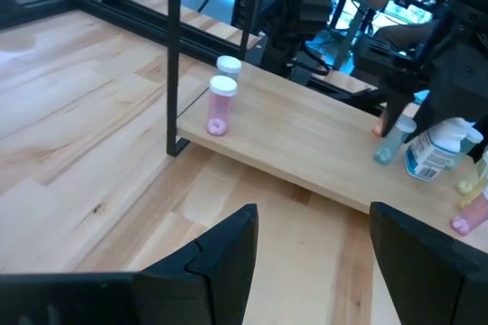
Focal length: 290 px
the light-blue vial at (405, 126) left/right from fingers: 125 millimeters right
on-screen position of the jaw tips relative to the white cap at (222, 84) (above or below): below
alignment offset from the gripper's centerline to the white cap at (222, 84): 74 millimeters left and 32 millimeters up
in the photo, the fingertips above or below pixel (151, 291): above
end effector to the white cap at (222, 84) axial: 200 millimeters
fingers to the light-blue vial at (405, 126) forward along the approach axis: 235 millimeters
